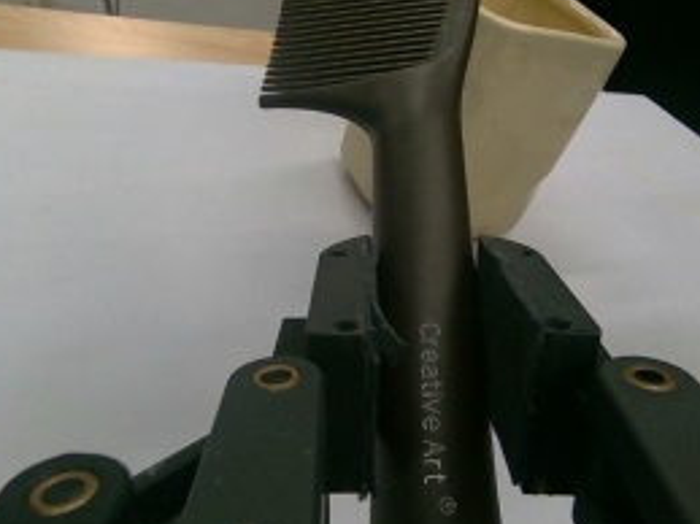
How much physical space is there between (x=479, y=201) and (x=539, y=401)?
0.201m

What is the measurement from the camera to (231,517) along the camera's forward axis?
0.050 meters

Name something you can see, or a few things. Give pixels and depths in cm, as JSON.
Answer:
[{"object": "cream cup", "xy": [541, 106], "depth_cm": 23.7}, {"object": "teeth", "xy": [360, 25], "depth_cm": 12.9}, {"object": "comb handle", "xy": [428, 363], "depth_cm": 8.6}]

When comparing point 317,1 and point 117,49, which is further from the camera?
point 117,49

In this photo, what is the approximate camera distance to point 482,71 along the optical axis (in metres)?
0.218

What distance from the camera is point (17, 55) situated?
306 mm

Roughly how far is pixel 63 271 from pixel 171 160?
0.086 meters

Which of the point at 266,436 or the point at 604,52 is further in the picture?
the point at 604,52

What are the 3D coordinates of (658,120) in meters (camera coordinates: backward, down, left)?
(-0.540, -0.132, -0.287)

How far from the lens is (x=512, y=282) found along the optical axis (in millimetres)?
82

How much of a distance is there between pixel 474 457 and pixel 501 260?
1.15 inches

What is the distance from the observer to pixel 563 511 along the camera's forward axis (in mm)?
196

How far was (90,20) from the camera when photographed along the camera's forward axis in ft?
1.330

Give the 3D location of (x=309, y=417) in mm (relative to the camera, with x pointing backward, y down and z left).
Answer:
(-64, 17, 4)

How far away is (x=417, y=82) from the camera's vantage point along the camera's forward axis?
11.2 cm

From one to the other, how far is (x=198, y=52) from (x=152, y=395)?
0.297 meters

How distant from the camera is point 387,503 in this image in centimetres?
8.0

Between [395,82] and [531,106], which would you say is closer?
[395,82]
